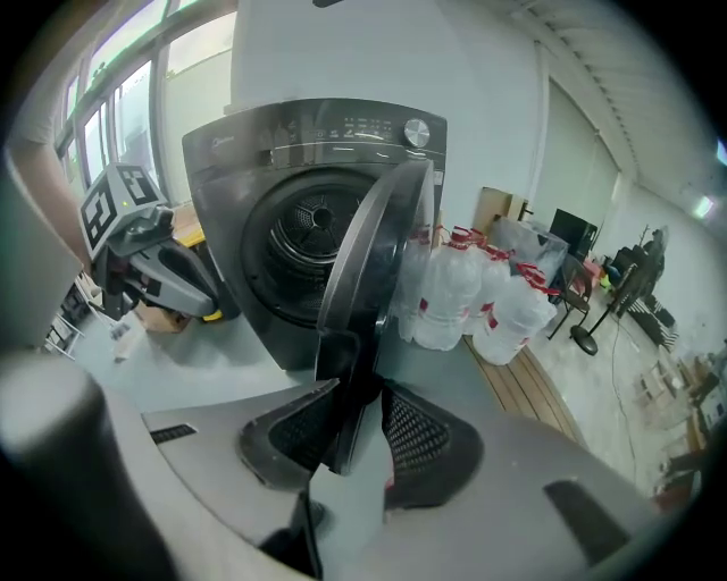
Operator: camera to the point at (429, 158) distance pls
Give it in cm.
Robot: ~32.7 centimetres
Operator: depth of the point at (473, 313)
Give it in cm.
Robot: ~85.2 centimetres
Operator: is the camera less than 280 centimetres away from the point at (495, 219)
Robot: Yes
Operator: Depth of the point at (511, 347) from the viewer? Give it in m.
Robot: ~0.676 metres
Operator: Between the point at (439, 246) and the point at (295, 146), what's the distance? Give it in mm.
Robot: ~570 millimetres
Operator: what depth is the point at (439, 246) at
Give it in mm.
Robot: ~618 millimetres
